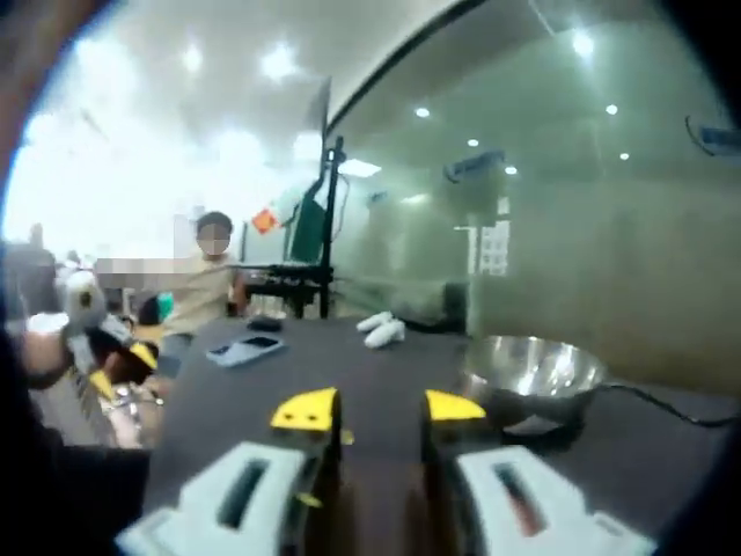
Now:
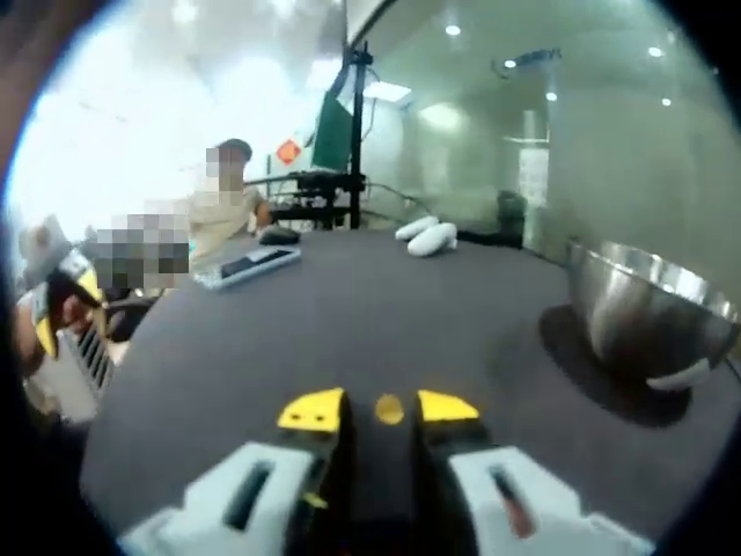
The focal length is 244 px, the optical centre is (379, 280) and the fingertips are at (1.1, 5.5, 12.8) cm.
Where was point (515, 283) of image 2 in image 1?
[443, 367]
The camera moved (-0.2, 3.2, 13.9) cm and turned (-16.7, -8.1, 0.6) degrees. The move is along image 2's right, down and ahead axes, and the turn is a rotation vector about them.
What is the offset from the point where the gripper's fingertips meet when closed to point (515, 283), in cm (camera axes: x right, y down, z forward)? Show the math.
Same point in image 1: (443, 367)
Lens distortion: too large to triangulate
Estimated depth ≈ 30.9 cm
Right of the camera ≈ 19.3 cm
Down from the camera ≈ 0.4 cm
From the fingertips = (right, down, depth) - fingertips = (19.3, 0.4, 30.9) - (1.1, 5.5, 12.8) = (18.2, -5.1, 18.1) cm
Would closing now pinch that exact spot? no
